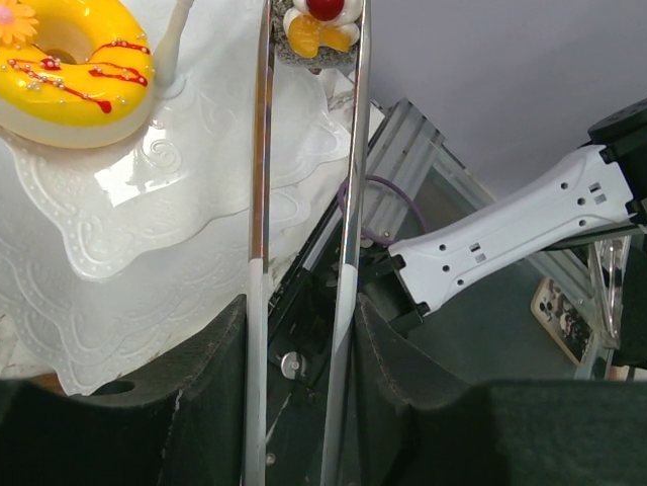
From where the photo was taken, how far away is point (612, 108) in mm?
510

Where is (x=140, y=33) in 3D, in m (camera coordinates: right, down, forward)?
(-0.071, -0.081, 0.170)

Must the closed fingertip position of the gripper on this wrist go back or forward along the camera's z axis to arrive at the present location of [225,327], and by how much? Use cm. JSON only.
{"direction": "back", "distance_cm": 3.8}

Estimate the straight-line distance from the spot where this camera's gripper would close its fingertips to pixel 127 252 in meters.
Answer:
0.073

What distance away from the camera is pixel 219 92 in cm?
20.8

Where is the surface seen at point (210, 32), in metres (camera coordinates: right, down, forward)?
(-0.054, -0.100, 0.209)

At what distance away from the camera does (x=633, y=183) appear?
1.146ft

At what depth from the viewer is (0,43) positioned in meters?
0.139

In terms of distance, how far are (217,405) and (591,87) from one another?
0.570m

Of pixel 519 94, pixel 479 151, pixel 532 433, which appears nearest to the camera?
pixel 532 433

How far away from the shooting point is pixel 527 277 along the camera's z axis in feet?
2.307

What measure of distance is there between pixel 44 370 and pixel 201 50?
0.311 meters

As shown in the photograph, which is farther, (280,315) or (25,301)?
(280,315)

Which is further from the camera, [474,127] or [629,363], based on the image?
[629,363]

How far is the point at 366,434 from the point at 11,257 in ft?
0.817

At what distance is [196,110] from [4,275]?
0.269m

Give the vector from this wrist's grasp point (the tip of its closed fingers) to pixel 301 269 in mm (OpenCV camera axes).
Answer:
(-18, 10, 357)

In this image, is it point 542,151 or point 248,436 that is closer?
point 248,436

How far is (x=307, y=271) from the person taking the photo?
508mm

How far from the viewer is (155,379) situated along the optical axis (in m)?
0.078

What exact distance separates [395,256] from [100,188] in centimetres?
25.7

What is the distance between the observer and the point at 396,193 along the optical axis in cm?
59.5

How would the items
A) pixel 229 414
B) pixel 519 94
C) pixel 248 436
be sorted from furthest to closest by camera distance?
pixel 519 94
pixel 248 436
pixel 229 414

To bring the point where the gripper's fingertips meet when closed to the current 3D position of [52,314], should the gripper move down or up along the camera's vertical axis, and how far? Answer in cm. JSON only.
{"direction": "down", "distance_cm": 2.1}

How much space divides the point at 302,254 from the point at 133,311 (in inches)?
9.98

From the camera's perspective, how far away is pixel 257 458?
0.408 ft

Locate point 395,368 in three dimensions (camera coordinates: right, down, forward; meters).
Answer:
(0.014, 0.024, 0.085)
